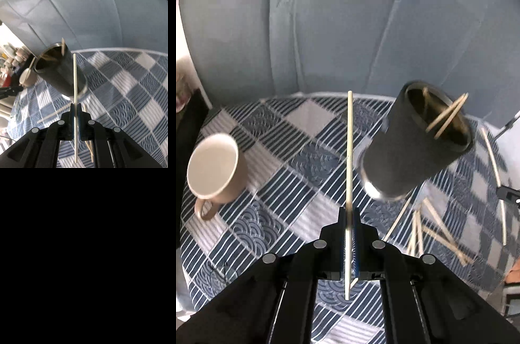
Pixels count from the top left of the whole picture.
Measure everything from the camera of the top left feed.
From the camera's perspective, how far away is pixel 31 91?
0.40 meters

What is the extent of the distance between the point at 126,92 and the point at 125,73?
0.236 ft

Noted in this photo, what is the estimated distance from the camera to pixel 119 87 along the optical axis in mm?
258

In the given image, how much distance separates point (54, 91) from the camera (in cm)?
34.0

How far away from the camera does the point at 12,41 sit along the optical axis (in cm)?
40.0

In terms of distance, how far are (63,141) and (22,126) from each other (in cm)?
25.9

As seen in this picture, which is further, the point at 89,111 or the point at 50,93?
the point at 50,93

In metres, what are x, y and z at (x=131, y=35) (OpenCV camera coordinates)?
(0.192, -0.184, 0.248)

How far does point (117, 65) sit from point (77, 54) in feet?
0.69

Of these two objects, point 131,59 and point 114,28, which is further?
point 131,59

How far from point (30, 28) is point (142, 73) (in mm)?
548

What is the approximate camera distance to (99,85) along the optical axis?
288 mm

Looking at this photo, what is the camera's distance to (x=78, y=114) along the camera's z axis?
10.0 cm

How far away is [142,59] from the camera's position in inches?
10.71

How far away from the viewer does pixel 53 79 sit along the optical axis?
0.20 metres

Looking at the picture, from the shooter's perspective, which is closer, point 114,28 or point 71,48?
point 114,28

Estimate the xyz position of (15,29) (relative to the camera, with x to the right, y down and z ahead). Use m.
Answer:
(-0.398, -0.343, 0.294)

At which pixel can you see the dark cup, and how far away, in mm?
[60,71], 182 mm
